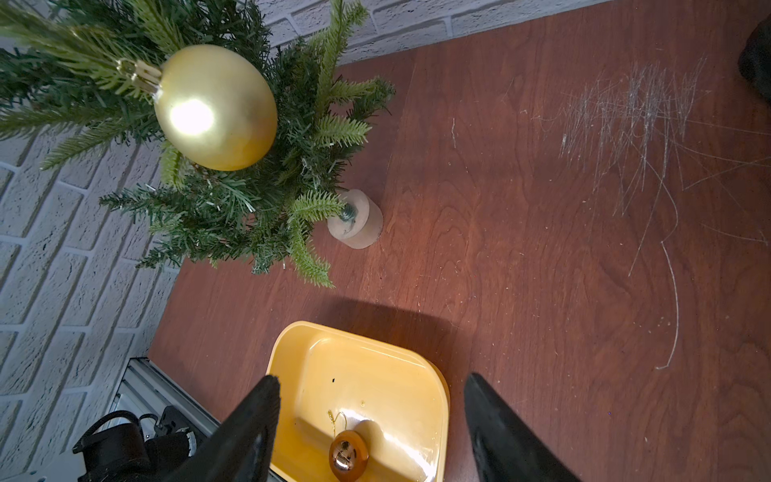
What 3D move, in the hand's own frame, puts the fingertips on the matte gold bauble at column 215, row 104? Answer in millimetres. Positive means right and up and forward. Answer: (-74, 83, 74)
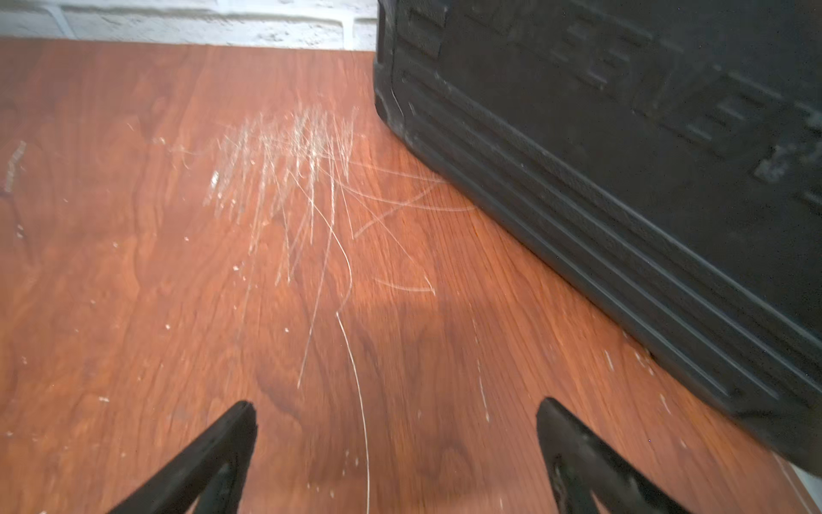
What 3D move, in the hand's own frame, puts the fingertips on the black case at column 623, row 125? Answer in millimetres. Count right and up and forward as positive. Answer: (101, 78, 78)
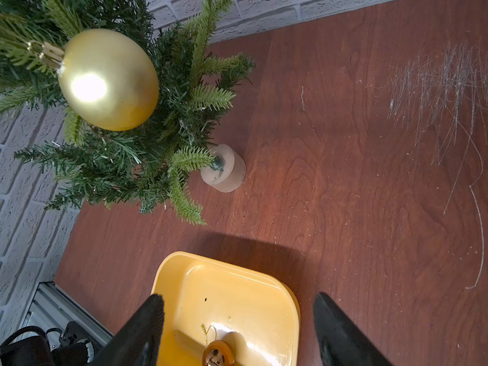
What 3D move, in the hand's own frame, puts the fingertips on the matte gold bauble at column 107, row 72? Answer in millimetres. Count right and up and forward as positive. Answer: (-76, 84, 74)
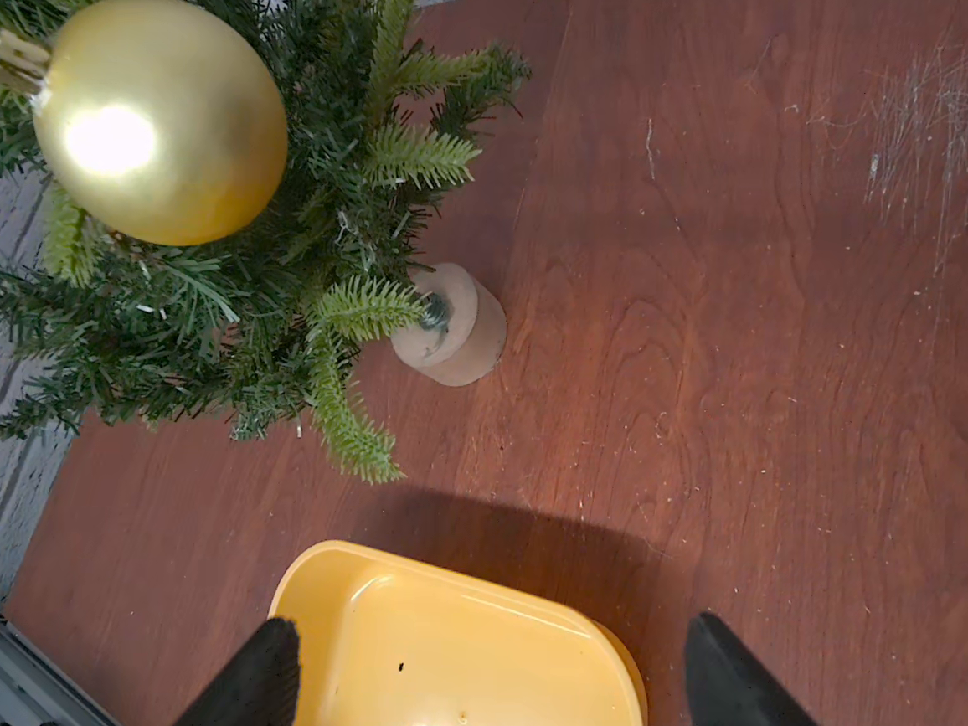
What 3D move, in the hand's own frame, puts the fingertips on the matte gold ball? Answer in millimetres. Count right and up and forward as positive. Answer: (-76, 72, 71)
